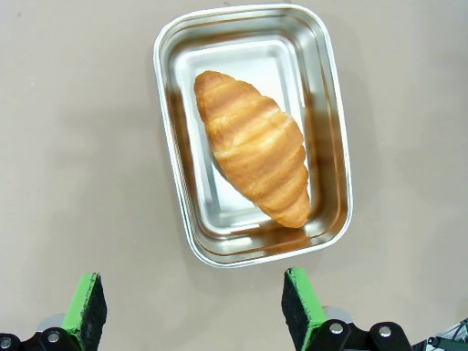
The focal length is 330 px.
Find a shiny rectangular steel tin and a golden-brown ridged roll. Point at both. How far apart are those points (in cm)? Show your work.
Shiny rectangular steel tin: pixel (274, 47), depth: about 26.7 cm
Golden-brown ridged roll: pixel (255, 139), depth: about 24.9 cm
Offset across the image: about 8.8 cm
Depth offset = 26.7 - 24.9 = 1.8 cm
Total distance = sqrt(offset across the image^2 + depth offset^2) = sqrt(8.8^2 + 1.8^2) = 9.0 cm
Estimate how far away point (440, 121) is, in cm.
28.8
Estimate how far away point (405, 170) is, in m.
0.296
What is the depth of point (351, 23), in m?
0.266
